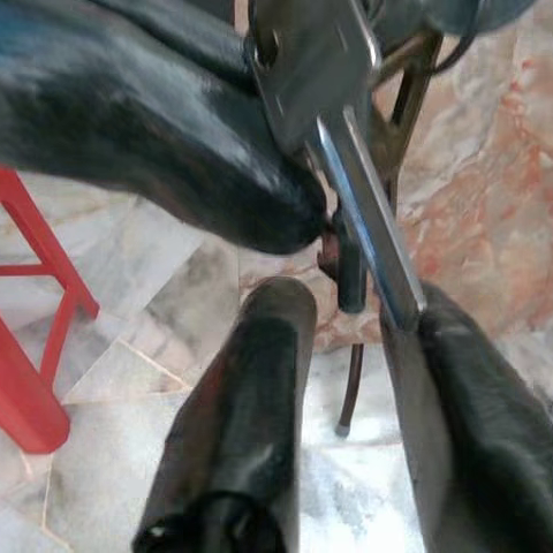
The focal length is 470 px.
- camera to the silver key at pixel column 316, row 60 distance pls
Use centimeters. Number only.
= 7.2
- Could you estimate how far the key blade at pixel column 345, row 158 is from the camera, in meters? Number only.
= 0.073
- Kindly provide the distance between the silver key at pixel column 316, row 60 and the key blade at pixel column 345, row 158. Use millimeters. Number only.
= 15
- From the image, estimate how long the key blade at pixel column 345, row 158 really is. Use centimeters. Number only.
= 3.7
